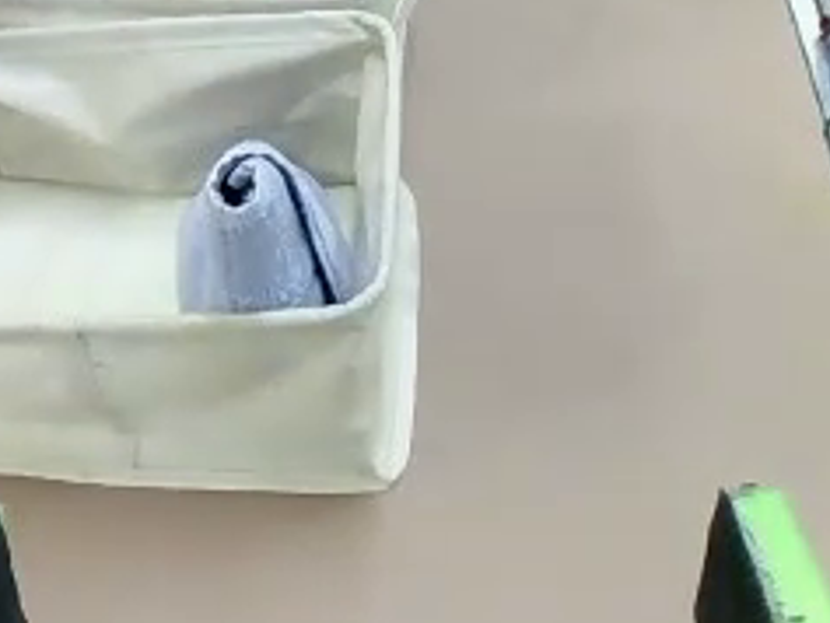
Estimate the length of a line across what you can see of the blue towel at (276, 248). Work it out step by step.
Actual size ~ 6.6 cm
Endpoints: (276, 152), (276, 309)
Apparent size = 309 - 152 = 157 px
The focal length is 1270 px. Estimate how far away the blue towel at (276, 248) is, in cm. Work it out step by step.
Distance from the camera = focal length * actual size / apparent size = 1270 * 6.6 / 157 = 53.4 cm
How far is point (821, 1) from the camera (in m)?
1.10
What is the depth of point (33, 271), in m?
0.72
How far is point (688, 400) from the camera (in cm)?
64.7
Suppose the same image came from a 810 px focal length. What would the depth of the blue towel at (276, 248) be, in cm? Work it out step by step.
Distance from the camera = focal length * actual size / apparent size = 810 * 6.6 / 157 = 34.1 cm
